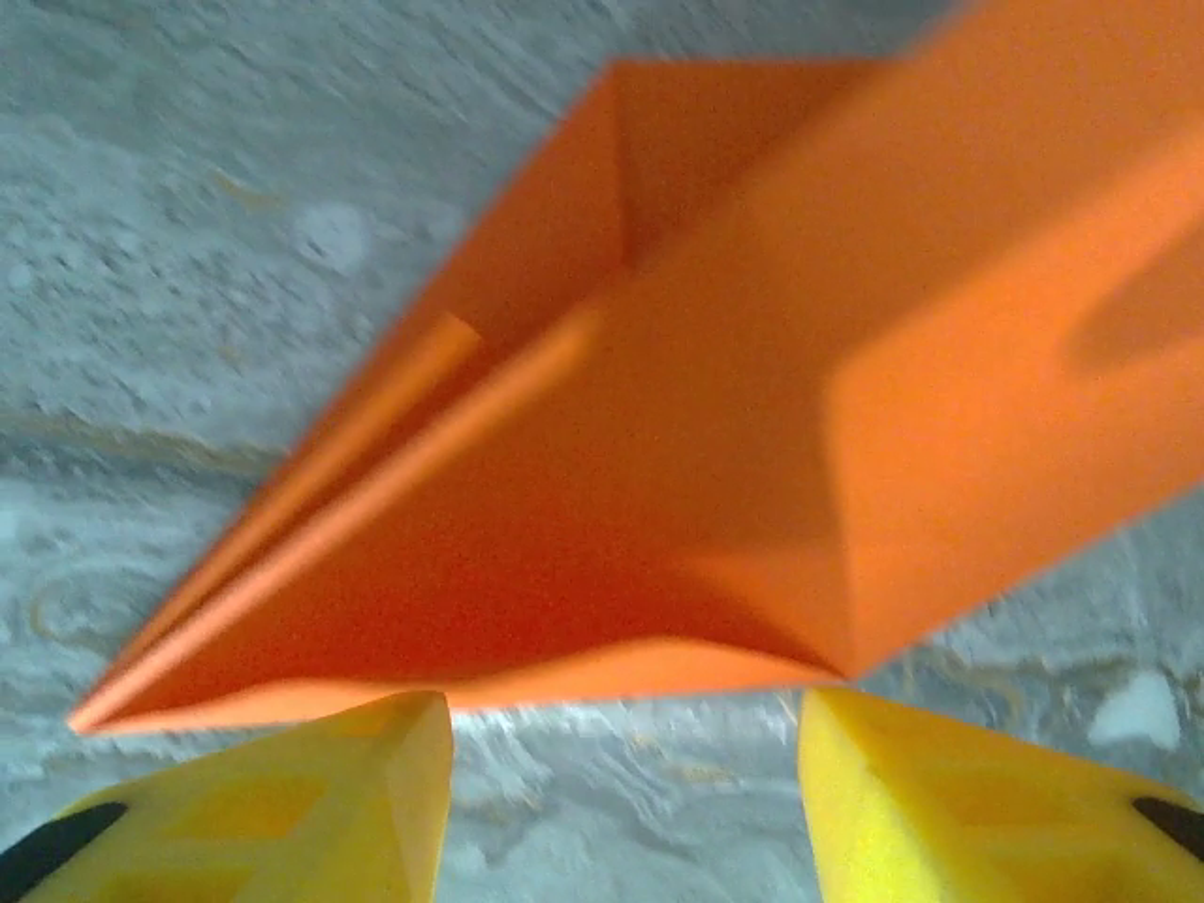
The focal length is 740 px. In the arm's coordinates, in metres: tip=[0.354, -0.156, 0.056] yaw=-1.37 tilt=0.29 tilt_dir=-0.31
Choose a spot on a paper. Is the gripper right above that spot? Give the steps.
Paper: pixel (753, 412)
Spot straight below the gripper: (593, 622)
Gap right in the picture ~ 0.026 m
Gap up in the picture ~ 0.036 m
Picture right, in the arm's axes = (cos(yaw), sin(yaw)) = (cos(-1.37), sin(-1.37)) = (0.199, -0.980)
Picture up, in the arm's axes = (-sin(yaw), cos(yaw)) = (0.980, 0.199)
Move = gap right * picture right + gap up * picture up = 0.026 * (0.199, -0.980) + 0.036 * (0.980, 0.199) = (0.040, -0.018) m
Goal = tip + move = (0.354, -0.156) + (0.040, -0.018) = (0.394, -0.174) m
Distance to move = sqrt(0.040**2 + (-0.018)**2) = 0.044 m
Lined up (within 0.02 m)? 0.044 >= 0.02, so no
